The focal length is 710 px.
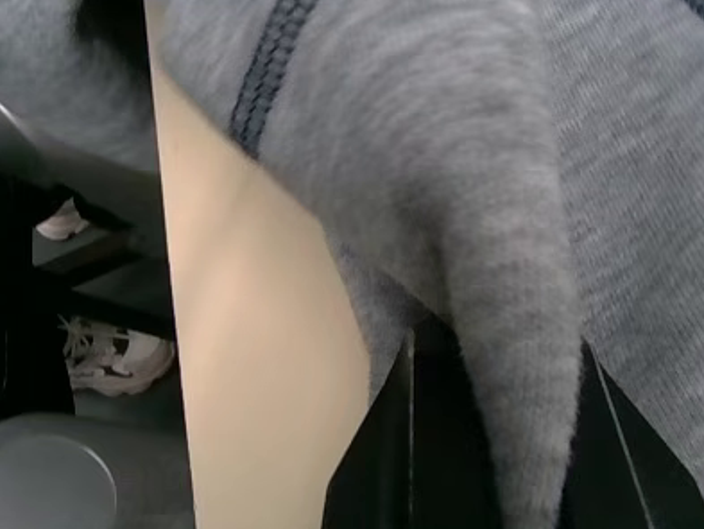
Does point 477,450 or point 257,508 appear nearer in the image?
point 477,450

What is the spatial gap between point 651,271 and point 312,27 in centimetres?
4.9

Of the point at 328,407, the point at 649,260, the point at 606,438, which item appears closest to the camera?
the point at 606,438

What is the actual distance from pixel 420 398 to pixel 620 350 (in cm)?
3.2

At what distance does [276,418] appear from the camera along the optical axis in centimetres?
11.8

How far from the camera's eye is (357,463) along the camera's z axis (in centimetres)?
6.4

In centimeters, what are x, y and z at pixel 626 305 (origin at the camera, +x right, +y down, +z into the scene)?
(3.4, 0.5, 8.5)

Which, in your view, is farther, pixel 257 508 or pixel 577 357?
pixel 257 508

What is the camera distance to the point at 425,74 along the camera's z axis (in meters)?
0.067

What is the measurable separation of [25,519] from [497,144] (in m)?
0.269

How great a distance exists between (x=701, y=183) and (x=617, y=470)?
40mm

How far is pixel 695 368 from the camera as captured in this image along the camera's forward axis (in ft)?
0.258

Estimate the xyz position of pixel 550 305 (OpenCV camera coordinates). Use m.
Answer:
(0.018, 0.004, 0.063)

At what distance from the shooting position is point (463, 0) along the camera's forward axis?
0.069 m

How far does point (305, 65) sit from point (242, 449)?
0.069 meters

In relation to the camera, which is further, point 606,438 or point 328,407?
point 328,407

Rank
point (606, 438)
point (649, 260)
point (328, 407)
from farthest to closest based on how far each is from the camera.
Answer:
point (328, 407)
point (649, 260)
point (606, 438)

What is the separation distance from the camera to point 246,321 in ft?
0.416

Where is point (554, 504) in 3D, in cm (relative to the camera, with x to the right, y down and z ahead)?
(1.8, 2.1, 6.1)

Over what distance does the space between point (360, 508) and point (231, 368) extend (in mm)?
67

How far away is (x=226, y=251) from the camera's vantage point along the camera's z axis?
134 millimetres

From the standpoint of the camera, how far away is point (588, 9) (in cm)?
9.7

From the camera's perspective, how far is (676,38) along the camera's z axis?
9.1cm
